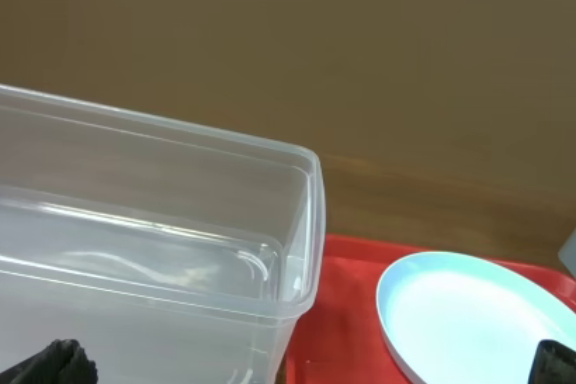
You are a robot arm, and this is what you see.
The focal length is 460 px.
Is the fingertip distance to the plate at (467, 314) shorter than 30 inches? Write 1 for yes and 0 for no.
=> 1
